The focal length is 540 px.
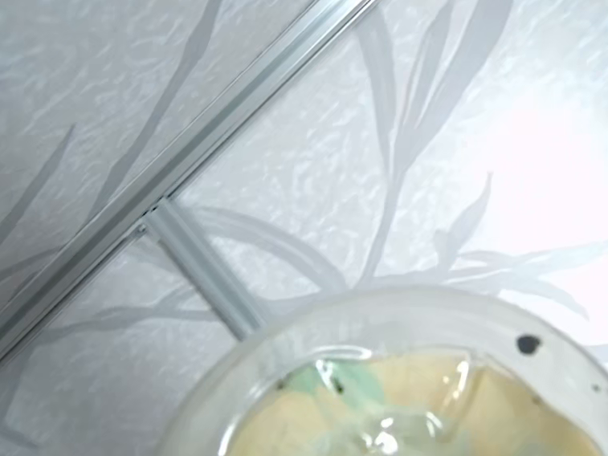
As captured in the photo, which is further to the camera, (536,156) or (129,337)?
(129,337)

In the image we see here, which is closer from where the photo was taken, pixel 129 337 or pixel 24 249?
pixel 24 249

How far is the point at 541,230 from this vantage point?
550 millimetres

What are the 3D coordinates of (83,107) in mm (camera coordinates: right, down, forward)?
(-165, -85, 473)

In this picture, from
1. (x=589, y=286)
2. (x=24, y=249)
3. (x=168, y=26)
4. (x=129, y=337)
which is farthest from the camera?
(x=129, y=337)

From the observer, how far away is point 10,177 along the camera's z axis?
0.481 metres

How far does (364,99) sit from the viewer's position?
1.945 feet

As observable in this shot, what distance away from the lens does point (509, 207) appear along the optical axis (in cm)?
55.9

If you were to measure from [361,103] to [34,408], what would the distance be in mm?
497

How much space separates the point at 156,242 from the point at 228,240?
0.080m

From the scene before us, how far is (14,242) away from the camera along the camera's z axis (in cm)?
56.1

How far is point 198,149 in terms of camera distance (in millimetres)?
613

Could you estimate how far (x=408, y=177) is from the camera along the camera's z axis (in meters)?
0.584

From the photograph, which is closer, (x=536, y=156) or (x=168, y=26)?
(x=168, y=26)

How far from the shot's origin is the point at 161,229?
2.043 ft

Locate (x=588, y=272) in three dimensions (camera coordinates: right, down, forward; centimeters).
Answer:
(30.9, 4.4, 53.9)

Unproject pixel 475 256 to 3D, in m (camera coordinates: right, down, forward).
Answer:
(0.190, 0.029, 0.568)

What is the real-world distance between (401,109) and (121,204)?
30.9cm

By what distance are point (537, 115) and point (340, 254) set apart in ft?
0.833

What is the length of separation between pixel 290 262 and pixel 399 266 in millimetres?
122

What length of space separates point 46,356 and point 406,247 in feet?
1.405

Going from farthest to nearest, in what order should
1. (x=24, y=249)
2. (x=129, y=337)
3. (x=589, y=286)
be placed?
1. (x=129, y=337)
2. (x=24, y=249)
3. (x=589, y=286)

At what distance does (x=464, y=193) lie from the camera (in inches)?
22.43
